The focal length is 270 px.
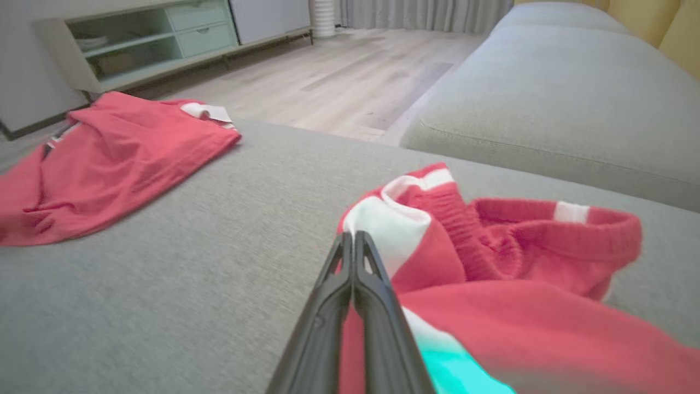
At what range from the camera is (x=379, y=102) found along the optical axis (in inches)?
56.11

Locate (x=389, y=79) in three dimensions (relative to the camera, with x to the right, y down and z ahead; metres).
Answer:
(0.252, -0.895, 1.717)

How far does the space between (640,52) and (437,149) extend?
757 millimetres

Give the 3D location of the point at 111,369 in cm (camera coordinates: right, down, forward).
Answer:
(-12.9, 8.1, 14.0)

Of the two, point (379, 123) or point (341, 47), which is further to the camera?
point (341, 47)

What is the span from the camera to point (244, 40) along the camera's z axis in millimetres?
1991

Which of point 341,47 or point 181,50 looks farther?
point 341,47

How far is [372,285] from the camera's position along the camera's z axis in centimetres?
7.7

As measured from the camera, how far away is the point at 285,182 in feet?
0.84

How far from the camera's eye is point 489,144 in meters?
0.41

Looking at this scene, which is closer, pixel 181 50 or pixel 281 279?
pixel 281 279

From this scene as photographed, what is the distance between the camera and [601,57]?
23.87 inches

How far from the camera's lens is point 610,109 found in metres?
0.39

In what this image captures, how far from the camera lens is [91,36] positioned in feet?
4.61

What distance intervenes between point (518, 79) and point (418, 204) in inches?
21.06

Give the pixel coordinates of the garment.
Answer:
(491, 256)

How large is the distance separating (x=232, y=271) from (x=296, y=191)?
9.2cm

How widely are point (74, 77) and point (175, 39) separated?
59.8 centimetres
